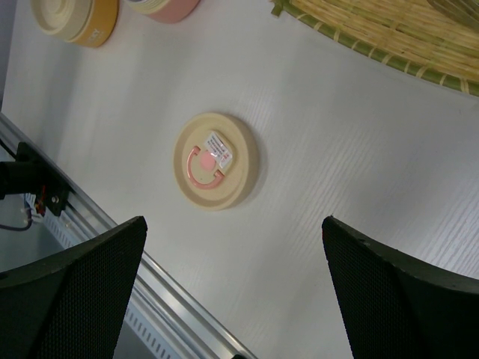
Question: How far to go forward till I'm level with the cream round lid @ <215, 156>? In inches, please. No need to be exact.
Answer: About 6 inches.

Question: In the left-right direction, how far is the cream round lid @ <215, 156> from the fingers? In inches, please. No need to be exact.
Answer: I'd say 1 inch to the left.

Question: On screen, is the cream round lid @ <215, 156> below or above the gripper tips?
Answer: The cream round lid @ <215, 156> appears above the gripper tips in the image.

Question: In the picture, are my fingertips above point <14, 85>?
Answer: No.

